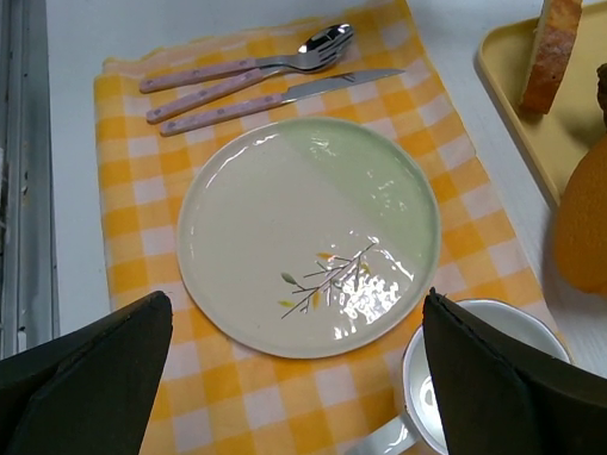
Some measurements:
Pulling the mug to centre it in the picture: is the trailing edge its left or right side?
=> Right
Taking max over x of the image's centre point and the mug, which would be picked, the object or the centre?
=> The object
